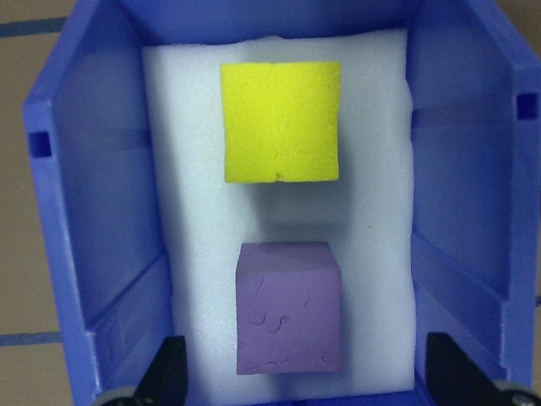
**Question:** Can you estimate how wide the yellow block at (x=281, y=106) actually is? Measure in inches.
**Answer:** 2.2

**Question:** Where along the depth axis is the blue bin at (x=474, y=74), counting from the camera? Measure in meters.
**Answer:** 0.177

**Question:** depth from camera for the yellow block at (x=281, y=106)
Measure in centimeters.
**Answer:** 19.4

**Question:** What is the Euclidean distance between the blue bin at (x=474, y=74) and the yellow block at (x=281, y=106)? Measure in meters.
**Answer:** 0.090

